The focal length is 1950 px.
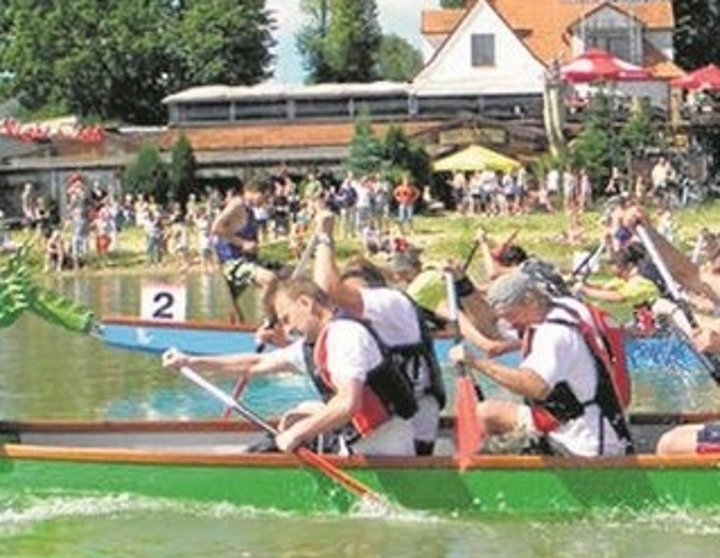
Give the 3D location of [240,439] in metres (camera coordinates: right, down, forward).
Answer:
(-0.79, 1.05, 12.89)

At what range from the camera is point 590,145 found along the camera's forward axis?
5375 centimetres

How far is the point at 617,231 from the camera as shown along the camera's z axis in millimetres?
18798

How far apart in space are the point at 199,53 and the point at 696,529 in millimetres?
67382

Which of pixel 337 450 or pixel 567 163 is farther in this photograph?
pixel 567 163

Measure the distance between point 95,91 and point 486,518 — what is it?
66.9 m

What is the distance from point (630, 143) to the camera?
54.4m

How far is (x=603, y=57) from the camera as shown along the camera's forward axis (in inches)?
2247

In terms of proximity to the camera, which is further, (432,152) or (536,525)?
(432,152)

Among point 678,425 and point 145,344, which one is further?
point 145,344

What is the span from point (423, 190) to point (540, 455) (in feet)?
136

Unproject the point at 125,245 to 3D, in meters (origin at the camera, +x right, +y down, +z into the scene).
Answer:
(-5.54, -0.80, 45.97)

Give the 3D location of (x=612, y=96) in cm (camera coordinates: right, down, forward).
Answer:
(761, -550, 5860)

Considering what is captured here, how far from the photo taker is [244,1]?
77506 mm

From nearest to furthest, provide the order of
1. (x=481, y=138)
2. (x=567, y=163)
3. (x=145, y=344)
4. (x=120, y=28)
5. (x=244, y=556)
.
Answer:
(x=244, y=556) < (x=145, y=344) < (x=567, y=163) < (x=481, y=138) < (x=120, y=28)

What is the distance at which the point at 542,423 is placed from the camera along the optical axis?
36.6ft

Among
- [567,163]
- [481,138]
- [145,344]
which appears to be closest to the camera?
[145,344]

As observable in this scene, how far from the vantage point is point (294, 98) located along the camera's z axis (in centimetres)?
6423

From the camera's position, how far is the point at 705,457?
35.9 feet

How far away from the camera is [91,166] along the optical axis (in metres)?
59.9

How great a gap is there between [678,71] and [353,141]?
16.9m

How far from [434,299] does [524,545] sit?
6.80 metres

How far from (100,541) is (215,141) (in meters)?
51.3
